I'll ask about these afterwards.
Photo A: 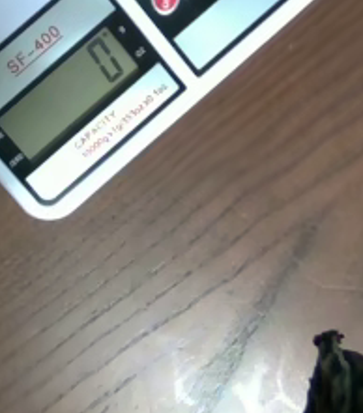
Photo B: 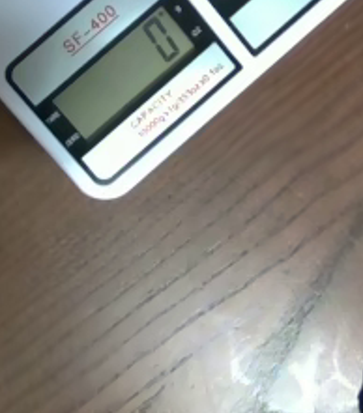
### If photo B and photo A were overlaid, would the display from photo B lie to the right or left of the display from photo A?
Right

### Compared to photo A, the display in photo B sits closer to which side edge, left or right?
Right

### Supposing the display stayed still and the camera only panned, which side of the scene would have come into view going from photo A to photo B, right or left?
Left

